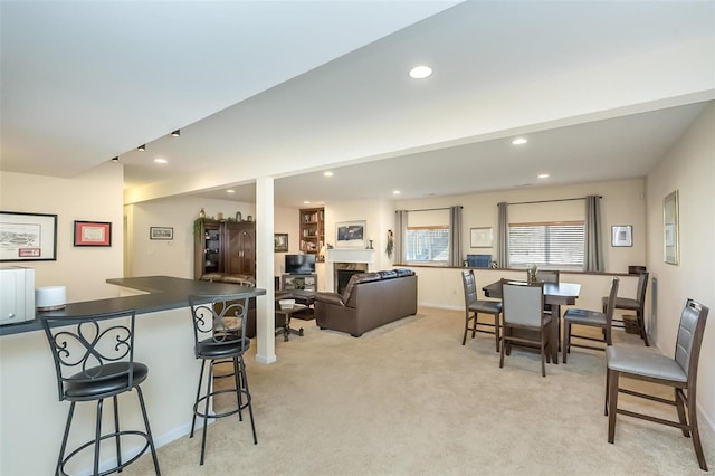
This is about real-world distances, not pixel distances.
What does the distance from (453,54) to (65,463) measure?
10.4 feet

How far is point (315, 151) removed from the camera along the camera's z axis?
3529 millimetres

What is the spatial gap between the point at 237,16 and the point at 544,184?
20.8 ft

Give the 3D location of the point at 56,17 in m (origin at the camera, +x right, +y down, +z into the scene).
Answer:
(-1.10, -0.81, 1.25)

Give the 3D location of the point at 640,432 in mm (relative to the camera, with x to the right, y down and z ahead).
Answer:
(2083, 1434, 2506)

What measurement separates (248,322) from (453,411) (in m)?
3.07

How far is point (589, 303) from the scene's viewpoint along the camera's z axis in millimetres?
5965

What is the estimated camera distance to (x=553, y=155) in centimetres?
422

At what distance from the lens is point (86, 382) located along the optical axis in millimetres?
1740

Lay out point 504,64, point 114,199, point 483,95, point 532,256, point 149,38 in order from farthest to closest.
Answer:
1. point 532,256
2. point 114,199
3. point 483,95
4. point 504,64
5. point 149,38

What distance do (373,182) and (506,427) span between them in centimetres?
431

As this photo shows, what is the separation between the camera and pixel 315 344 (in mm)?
4660

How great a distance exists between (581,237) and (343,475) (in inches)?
239

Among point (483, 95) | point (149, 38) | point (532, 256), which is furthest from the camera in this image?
point (532, 256)

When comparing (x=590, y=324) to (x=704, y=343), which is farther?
(x=590, y=324)

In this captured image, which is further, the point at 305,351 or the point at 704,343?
the point at 305,351

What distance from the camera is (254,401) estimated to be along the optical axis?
9.80ft

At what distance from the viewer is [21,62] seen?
1558mm

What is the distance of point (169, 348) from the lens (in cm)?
247

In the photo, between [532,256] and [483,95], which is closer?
[483,95]

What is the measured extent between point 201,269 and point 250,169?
385 centimetres

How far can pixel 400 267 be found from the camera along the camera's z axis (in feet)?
26.3

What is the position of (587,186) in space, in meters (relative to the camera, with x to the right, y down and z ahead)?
(4.11, -0.93, 6.10)
